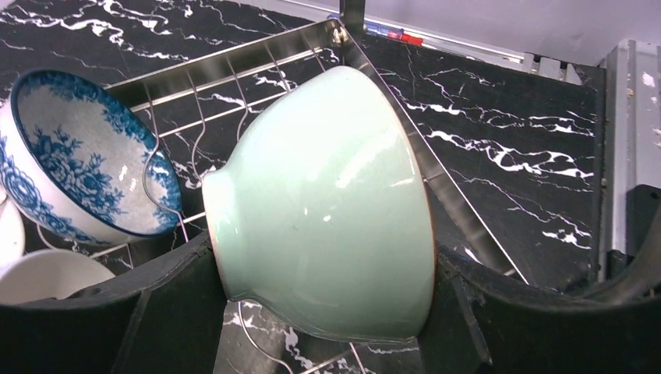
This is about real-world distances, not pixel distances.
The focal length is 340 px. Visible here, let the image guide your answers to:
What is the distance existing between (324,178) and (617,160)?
34.7 cm

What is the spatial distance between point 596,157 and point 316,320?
0.338 meters

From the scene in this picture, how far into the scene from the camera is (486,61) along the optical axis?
1.241 feet

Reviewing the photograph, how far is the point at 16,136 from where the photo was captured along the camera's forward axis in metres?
0.156

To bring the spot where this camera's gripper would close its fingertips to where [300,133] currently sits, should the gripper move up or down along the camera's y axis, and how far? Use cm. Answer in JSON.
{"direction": "up", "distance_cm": 3.6}

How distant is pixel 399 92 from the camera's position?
13.76 inches

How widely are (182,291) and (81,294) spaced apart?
0.91 inches

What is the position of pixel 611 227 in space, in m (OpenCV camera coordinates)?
(0.241, 0.032, 0.280)

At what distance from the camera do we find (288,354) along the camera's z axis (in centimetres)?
24.0

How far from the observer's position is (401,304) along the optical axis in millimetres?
101

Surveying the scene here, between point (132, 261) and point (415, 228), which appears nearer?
point (415, 228)

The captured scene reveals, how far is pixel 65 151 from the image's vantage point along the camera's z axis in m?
0.229

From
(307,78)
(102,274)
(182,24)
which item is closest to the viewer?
(102,274)

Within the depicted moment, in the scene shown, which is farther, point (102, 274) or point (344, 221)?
point (102, 274)

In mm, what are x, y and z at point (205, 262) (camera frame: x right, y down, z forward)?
(-38, 23, 107)

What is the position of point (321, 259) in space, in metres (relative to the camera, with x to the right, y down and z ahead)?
(-0.001, 0.020, 0.098)

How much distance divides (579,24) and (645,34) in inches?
2.83

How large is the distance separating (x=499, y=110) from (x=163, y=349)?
35.6 centimetres

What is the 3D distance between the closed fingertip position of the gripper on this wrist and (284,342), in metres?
0.135

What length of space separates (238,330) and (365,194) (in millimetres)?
198

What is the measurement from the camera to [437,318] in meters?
0.102

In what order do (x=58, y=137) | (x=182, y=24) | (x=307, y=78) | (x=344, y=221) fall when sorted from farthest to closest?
1. (x=182, y=24)
2. (x=307, y=78)
3. (x=58, y=137)
4. (x=344, y=221)

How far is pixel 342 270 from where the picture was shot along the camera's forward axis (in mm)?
97

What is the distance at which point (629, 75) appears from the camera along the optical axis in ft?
1.176

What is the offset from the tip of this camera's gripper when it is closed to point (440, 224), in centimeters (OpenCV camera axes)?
(10.0, 1.1, 13.4)

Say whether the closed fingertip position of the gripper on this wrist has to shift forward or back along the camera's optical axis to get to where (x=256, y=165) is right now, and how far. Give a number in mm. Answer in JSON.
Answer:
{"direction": "back", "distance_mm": 39}

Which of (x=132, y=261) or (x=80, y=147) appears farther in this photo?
(x=132, y=261)
